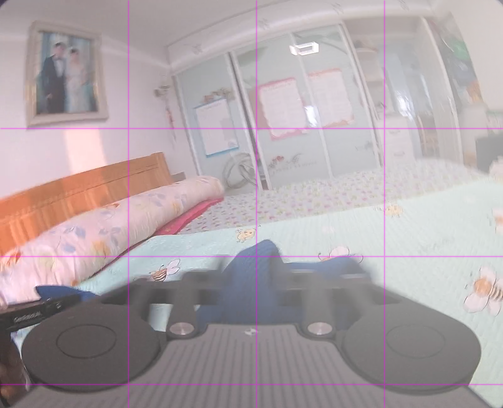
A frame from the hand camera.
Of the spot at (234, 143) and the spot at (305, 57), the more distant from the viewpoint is the spot at (234, 143).
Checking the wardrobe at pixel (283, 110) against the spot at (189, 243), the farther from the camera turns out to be the wardrobe at pixel (283, 110).
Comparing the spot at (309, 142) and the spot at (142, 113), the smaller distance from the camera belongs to the spot at (142, 113).
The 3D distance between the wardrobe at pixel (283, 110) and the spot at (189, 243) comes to 1.88 metres.
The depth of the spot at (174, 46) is 2.35 metres.
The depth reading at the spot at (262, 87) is 2.29 metres.
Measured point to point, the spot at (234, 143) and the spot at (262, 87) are 0.70 metres apart.
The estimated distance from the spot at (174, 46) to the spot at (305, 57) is 1.64 metres.
